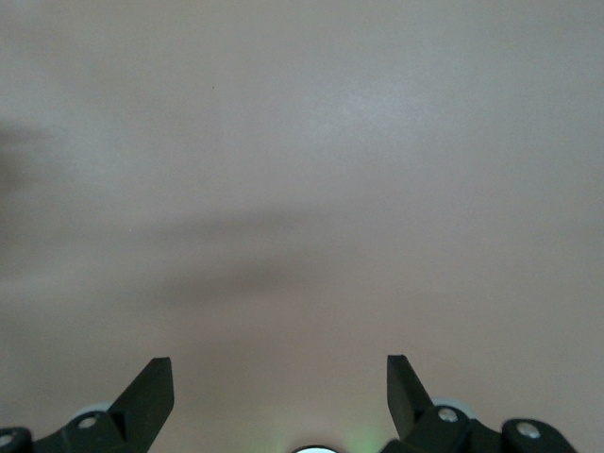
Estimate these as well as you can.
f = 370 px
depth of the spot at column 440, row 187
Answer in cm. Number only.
60
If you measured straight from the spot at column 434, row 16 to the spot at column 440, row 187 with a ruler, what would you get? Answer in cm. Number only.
26
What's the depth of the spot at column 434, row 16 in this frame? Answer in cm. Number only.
55
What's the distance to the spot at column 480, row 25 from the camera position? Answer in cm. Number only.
55
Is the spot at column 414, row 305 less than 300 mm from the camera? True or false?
false
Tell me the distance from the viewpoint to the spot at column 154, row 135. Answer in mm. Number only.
593
